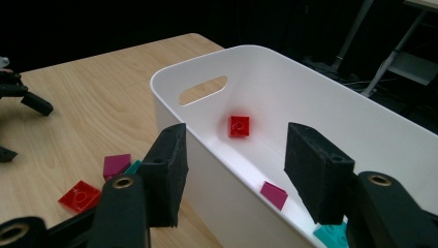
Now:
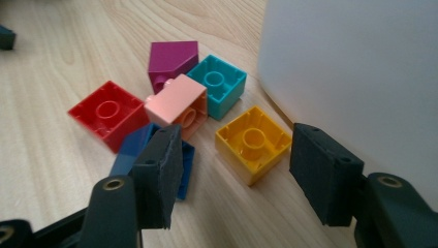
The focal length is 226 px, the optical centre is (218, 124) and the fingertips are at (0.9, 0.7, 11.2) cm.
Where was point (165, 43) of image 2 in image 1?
[112, 157]
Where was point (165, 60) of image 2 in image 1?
[112, 167]
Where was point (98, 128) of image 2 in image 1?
[75, 208]
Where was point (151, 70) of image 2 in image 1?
[104, 173]
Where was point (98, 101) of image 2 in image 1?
[74, 193]
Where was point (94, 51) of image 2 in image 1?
[67, 157]
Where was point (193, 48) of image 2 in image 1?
[128, 158]
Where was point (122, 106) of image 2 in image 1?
[88, 194]
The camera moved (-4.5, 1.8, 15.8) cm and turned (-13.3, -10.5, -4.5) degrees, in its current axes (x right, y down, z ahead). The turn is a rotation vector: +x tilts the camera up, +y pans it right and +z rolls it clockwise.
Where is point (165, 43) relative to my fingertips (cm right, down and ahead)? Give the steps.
Same point in image 1: (112, 157)
Lens distortion: small
With the camera's turn undone = (112, 157) rotated by (13.3, 10.5, 4.5) degrees = (159, 97)
Disparity in y = 97 - 43 = 54 px
Pixels from centre = 97 - 124 = -27 px
Depth = (focal length * move down - pixels from centre * move ahead) / disparity = (226 * 1.8 - (-27) * 15.8) / 54 = (406.8 - (-426.6)) / 54 = 833.4 / 54 = 15.4 cm
Right of the camera = (x - centre x) * depth / focal length = (165 - 218) * 15.4 / 226 = -3.6 cm
Down from the camera = (y - centre y) * depth / focal length = (43 - 124) * 15.4 / 226 = -5.5 cm
From the fingertips = (right, down, depth) - fingertips = (-3.6, -5.5, 15.4) - (0.9, 0.7, 11.2) = (-4.5, -6.2, 4.2) cm
Would closing now pinch that exact spot? no
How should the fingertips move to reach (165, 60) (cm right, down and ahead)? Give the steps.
Same point in image 1: (112, 167)
Lens distortion: small
With the camera's turn undone = (112, 167) rotated by (13.3, 10.5, 4.5) degrees = (159, 107)
Disparity in y = 107 - 60 = 47 px
Pixels from centre = 107 - 124 = -17 px
Depth = (focal length * move down - pixels from centre * move ahead) / disparity = (226 * 1.8 - (-17) * 15.8) / 47 = (406.8 - (-268.6)) / 47 = 675.4 / 47 = 14.4 cm
Right of the camera = (x - centre x) * depth / focal length = (165 - 218) * 14.4 / 226 = -3.4 cm
Down from the camera = (y - centre y) * depth / focal length = (60 - 124) * 14.4 / 226 = -4.1 cm
From the fingertips = (right, down, depth) - fingertips = (-3.4, -4.1, 14.4) - (0.9, 0.7, 11.2) = (-4.3, -4.8, 3.2) cm
Would closing now pinch that exact spot? no
